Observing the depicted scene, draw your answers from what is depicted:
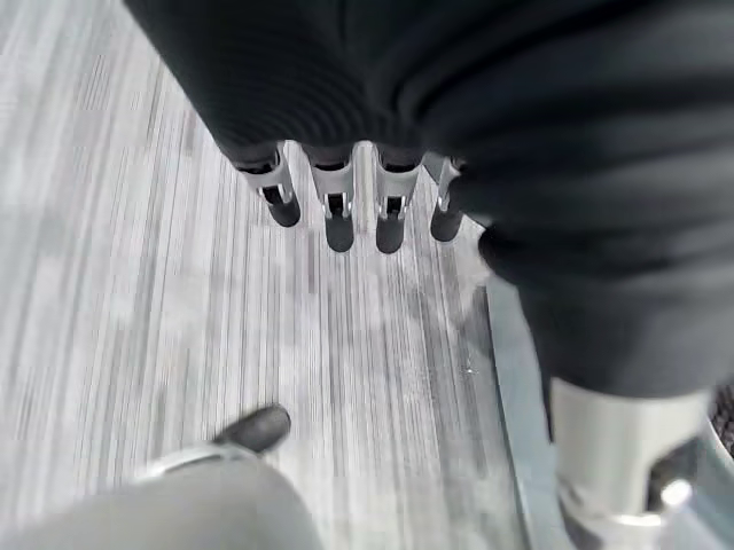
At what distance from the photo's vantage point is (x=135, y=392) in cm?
56.1

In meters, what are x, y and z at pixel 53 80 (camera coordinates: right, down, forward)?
(-0.601, -0.401, 0.661)

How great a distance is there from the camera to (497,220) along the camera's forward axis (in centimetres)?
7.3

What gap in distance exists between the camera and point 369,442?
62.0cm

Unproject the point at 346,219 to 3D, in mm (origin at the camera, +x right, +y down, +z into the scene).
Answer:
(-13, -36, 171)

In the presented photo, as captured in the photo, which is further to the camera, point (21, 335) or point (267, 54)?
point (21, 335)

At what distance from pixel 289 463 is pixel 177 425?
0.609 feet

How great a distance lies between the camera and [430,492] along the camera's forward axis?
0.621 m

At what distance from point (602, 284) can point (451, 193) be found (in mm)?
35

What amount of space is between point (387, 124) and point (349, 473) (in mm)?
624

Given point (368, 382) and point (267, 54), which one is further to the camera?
point (368, 382)

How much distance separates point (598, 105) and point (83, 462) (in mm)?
712

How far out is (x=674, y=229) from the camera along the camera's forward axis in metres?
0.057

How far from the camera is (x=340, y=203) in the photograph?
0.155 metres

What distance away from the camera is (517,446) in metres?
0.625

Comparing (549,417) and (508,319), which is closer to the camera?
(549,417)

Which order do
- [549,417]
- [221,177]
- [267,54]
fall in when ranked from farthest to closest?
[221,177]
[549,417]
[267,54]

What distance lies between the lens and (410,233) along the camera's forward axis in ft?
2.443

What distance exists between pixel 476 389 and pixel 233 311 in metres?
0.473

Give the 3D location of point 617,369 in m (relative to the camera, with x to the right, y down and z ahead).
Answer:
(0.051, 0.016, 0.076)

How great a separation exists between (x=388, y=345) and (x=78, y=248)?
1.809 feet

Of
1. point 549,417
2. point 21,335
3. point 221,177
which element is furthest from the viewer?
point 221,177

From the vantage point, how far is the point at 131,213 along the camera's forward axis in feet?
2.069
